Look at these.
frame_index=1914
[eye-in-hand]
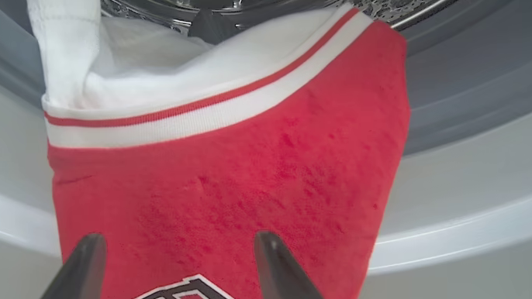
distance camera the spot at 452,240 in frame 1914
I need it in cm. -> approximately 19.7 centimeters
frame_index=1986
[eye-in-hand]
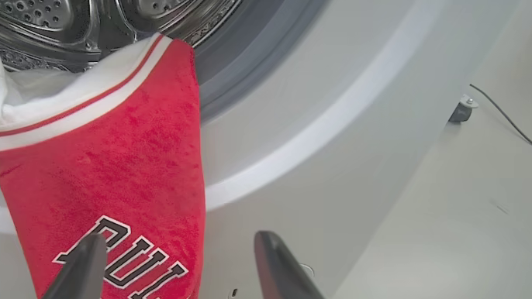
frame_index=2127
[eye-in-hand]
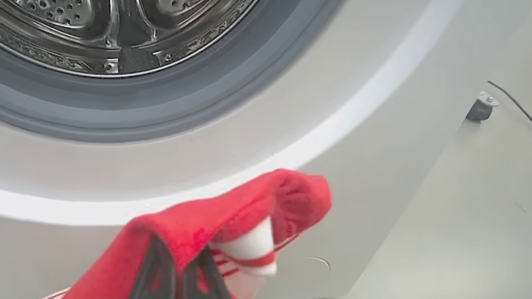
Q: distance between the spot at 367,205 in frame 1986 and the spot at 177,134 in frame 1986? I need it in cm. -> approximately 20.6 centimeters
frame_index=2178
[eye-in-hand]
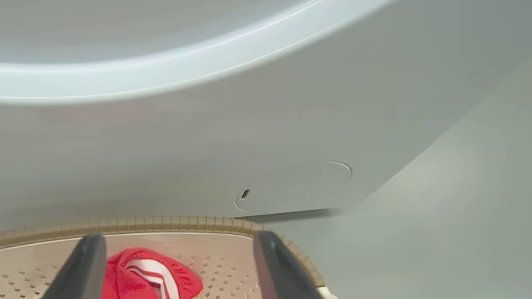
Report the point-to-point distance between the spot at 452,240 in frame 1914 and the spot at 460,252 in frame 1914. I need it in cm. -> approximately 0.7 centimeters
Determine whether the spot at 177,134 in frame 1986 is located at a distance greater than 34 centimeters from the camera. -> nope
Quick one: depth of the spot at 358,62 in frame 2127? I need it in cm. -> approximately 26.4 centimeters
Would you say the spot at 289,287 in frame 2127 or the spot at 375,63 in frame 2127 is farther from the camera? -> the spot at 289,287 in frame 2127
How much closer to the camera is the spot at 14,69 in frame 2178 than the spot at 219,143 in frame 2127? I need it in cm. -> 13.8 centimeters
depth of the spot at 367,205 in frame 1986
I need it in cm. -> approximately 35.7 centimeters
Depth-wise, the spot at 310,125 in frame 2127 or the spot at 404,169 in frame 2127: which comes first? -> the spot at 310,125 in frame 2127
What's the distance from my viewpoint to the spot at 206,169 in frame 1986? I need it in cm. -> approximately 28.3 centimeters
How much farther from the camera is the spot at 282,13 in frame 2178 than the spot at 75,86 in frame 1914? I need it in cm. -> 3.9 centimeters
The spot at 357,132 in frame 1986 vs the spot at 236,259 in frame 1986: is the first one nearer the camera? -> yep
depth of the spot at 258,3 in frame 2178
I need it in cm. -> approximately 15.8 centimeters
